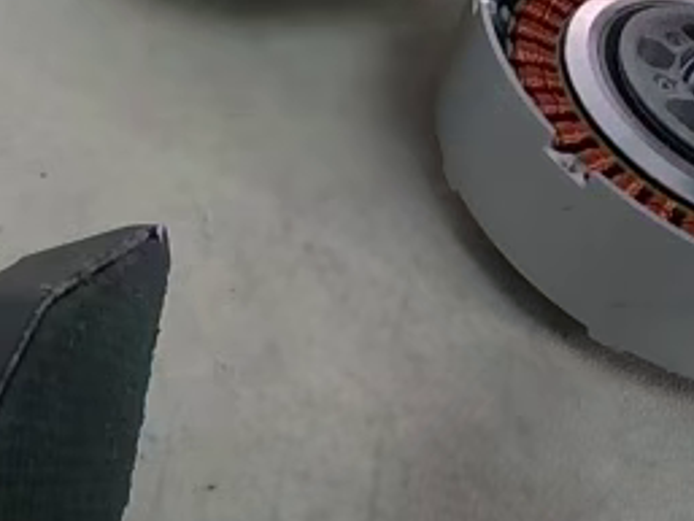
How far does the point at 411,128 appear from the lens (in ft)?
0.574

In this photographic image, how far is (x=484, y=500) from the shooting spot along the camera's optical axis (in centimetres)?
13.4

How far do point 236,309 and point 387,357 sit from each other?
0.82 inches

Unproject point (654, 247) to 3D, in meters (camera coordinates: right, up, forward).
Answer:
(0.039, 0.002, 0.134)

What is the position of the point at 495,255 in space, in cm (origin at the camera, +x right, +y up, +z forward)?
(2.2, 0.1, 16.1)

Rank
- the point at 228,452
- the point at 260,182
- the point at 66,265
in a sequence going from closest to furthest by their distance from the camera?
the point at 66,265 < the point at 228,452 < the point at 260,182

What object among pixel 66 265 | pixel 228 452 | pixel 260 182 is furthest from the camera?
pixel 260 182

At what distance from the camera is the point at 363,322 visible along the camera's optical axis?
0.146 meters

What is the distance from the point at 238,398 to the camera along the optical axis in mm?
134

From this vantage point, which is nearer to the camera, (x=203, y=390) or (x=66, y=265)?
(x=66, y=265)

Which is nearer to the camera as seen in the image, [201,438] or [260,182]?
[201,438]

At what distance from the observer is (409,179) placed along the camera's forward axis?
0.167 meters

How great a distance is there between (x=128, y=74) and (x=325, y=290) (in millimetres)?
48

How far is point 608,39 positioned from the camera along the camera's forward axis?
0.167 meters

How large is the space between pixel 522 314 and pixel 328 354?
31mm

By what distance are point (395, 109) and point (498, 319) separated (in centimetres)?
4.3

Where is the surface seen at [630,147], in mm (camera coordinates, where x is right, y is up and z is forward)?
(40, 16, 151)

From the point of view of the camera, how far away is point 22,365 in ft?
0.234

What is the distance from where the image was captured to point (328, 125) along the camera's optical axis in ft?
0.556

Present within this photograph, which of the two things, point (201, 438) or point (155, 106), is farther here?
point (155, 106)

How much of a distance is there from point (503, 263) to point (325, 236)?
0.090 ft

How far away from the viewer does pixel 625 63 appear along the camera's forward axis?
6.32 inches

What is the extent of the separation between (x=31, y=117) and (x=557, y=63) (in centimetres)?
7.8
